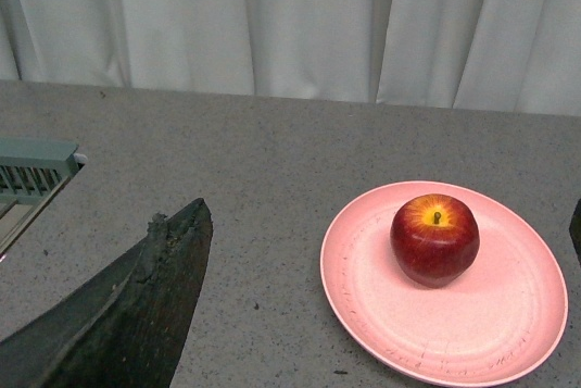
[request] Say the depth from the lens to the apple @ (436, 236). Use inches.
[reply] 14.7
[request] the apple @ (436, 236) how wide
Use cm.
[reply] 7.7
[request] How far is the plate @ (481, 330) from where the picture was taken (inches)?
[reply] 14.6
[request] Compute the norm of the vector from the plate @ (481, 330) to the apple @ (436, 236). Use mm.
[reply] 91
